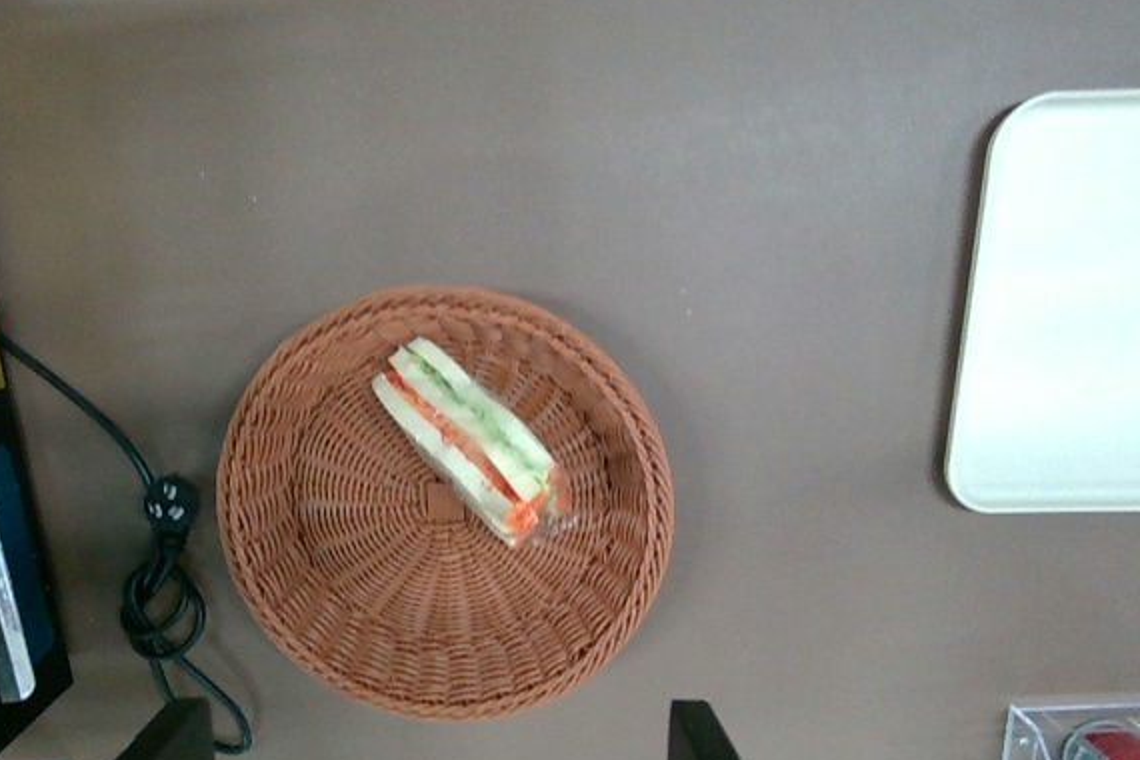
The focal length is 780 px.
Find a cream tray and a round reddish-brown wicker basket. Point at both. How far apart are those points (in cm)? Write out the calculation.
Cream tray: pixel (1061, 313), depth ≈ 50.6 cm
Round reddish-brown wicker basket: pixel (281, 571), depth ≈ 53.7 cm
Gap in the image plane ≈ 54.9 cm
Depth gap = 53.7 - 50.6 = 3.1 cm
Total distance = √(gap in the image plane² + depth gap²) = √(54.9² + 3.1²) = 55.0 cm
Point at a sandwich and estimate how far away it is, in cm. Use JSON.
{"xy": [471, 443], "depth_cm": 44.8}
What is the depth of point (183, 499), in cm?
54.2
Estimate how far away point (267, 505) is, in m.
0.53
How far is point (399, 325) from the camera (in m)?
0.48
